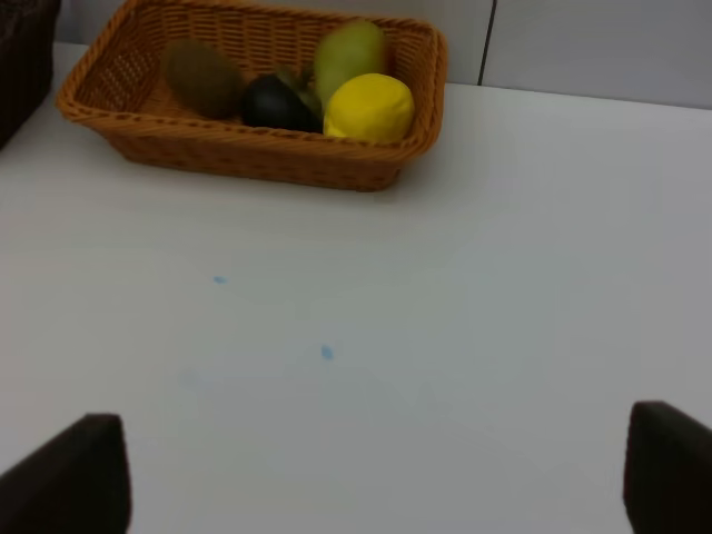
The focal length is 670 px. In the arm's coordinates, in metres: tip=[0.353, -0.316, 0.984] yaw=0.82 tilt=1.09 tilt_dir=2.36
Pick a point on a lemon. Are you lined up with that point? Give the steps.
Lemon: at (372, 108)
Spot straight below the gripper: below the picture
Gap right in the picture ≈ 0.022 m
Gap up in the picture ≈ 0.376 m
Picture right, in the arm's axes = (cos(yaw), sin(yaw)) = (cos(0.82), sin(0.82)) = (0.682, 0.731)
Picture up, in the arm's axes = (-sin(yaw), cos(yaw)) = (-0.731, 0.682)
Move = gap right × picture right + gap up × picture up = 0.022 × (0.682, 0.731) + 0.376 × (-0.731, 0.682) = (-0.260, 0.273) m
Target = tip + move = (0.353, -0.316) + (-0.260, 0.273) = (0.093, -0.043) m
Distance to move = √((-0.260)² + 0.273²) = 0.377 m
Lined up (within 0.02 m)? 0.377 ≥ 0.02, so no
